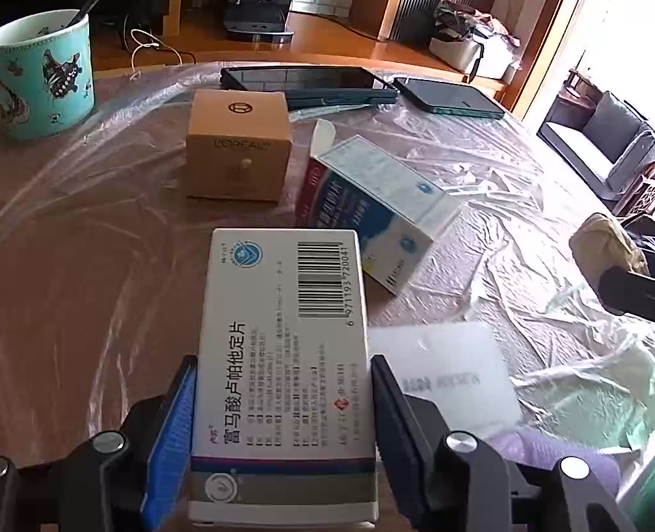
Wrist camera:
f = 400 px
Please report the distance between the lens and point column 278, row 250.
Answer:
12.8 cm.
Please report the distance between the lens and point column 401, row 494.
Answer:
7.8 cm.
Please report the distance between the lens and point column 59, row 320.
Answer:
15.1 cm.
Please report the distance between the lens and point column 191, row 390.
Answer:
10.0 cm.
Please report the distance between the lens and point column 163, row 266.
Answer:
18.6 cm.
